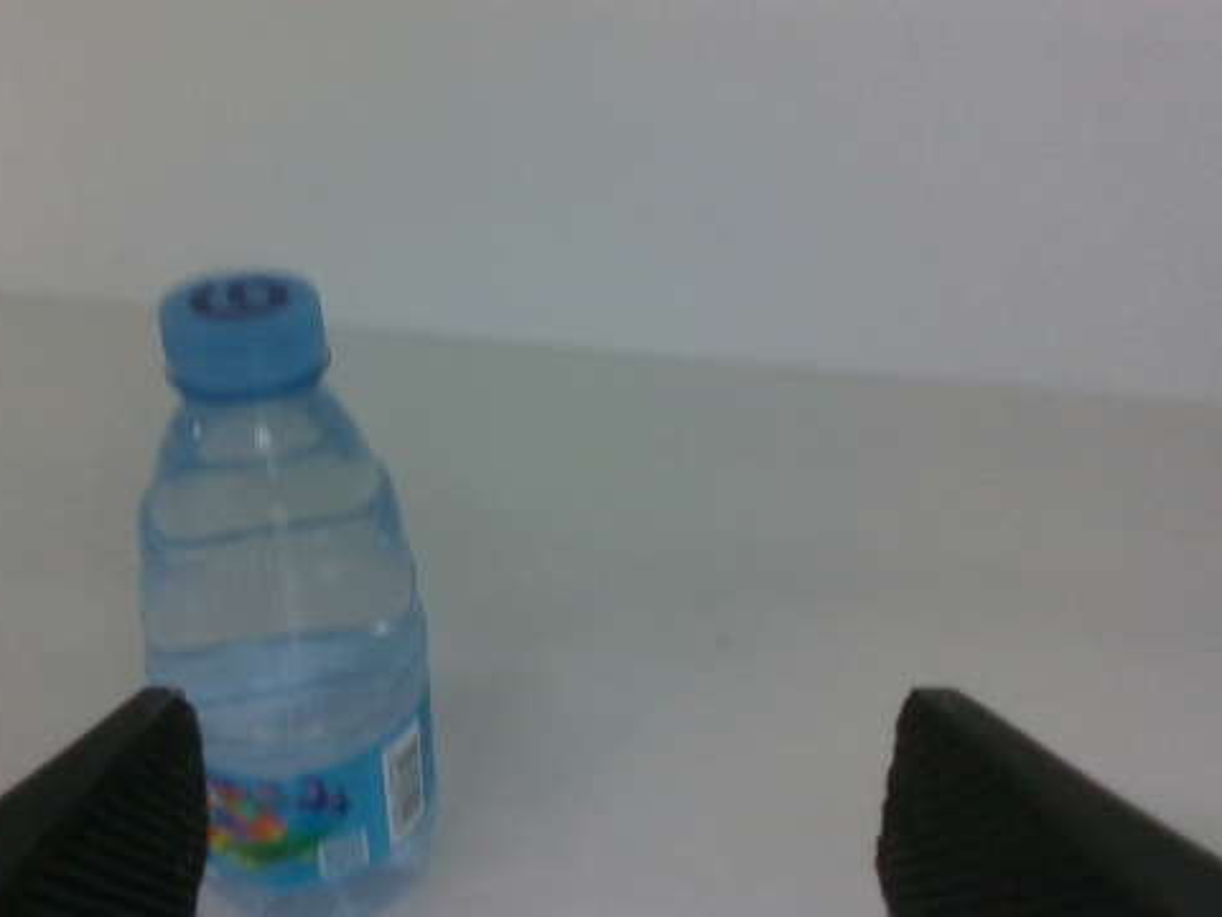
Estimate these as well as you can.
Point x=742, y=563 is 0 mm above the table.
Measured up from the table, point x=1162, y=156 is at 114 mm.
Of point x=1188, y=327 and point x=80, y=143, point x=80, y=143 is higher.
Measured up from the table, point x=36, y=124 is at 93 mm.
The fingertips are 169 mm off the table.
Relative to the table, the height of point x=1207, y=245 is 77 mm.
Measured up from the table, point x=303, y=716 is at 77 mm.
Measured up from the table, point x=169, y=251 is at 28 mm.
